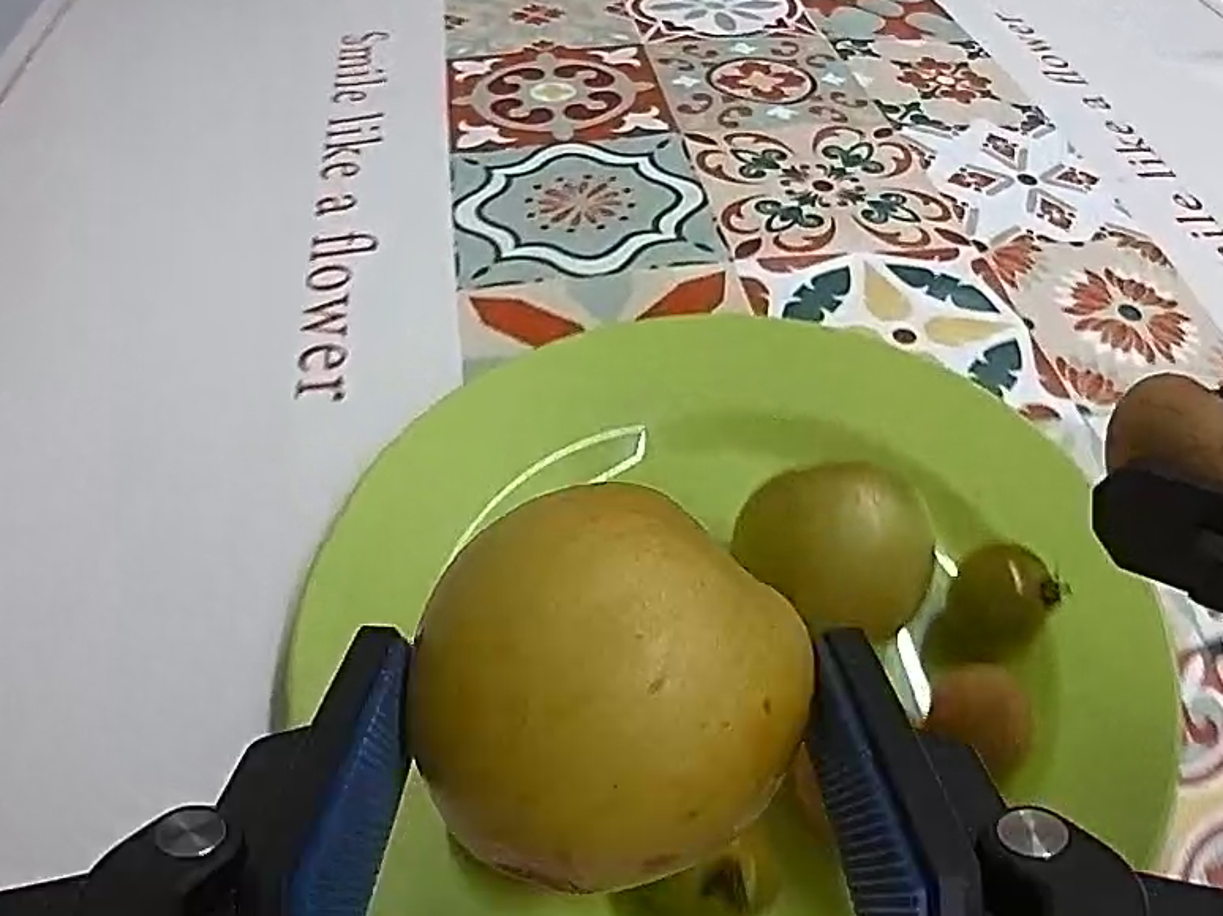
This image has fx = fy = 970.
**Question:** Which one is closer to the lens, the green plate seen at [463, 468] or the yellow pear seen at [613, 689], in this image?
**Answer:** the yellow pear

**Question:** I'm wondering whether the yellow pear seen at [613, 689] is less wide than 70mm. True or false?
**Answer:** true

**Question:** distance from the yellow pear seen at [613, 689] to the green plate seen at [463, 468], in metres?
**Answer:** 0.170m

